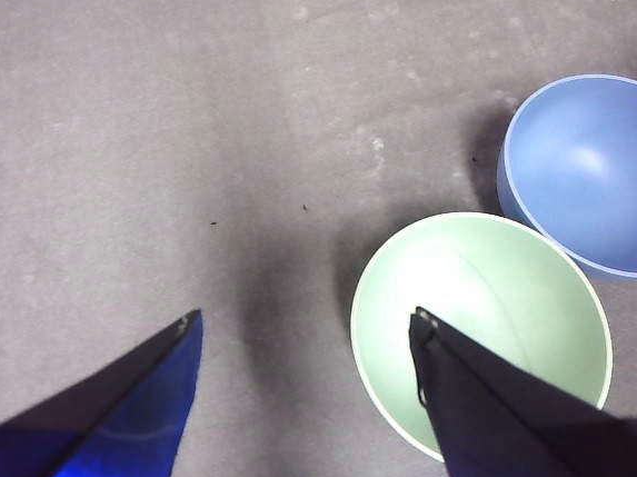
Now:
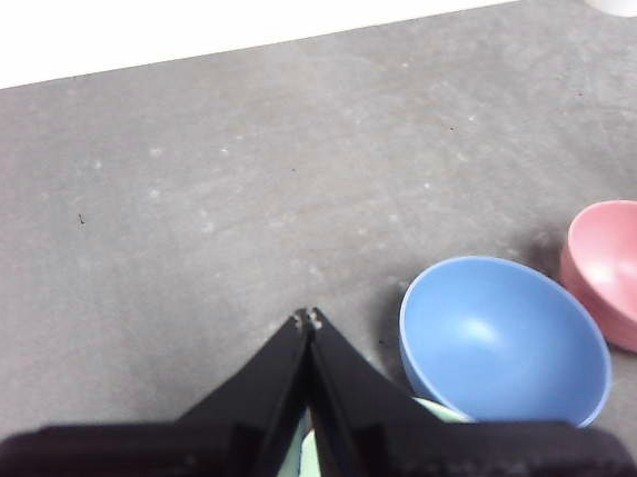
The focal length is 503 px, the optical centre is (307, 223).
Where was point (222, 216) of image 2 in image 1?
[317, 1]
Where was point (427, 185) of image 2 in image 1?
out of view
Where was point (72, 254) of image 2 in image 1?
[160, 29]
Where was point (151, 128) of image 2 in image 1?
out of view
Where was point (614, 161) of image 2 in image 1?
out of view
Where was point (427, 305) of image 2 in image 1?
[537, 126]
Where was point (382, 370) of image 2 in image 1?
[469, 188]
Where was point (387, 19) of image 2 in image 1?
out of view
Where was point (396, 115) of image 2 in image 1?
out of view
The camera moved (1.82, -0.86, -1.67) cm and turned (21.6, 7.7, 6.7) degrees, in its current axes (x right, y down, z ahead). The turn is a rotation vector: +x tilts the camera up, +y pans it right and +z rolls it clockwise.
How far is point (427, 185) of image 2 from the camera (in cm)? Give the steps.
Match in image 1: out of view, so can't triangulate
Estimated depth ~ 59.4 cm
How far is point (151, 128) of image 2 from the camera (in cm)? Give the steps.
Match in image 1: out of view, so can't triangulate
Estimated depth ~ 65.2 cm
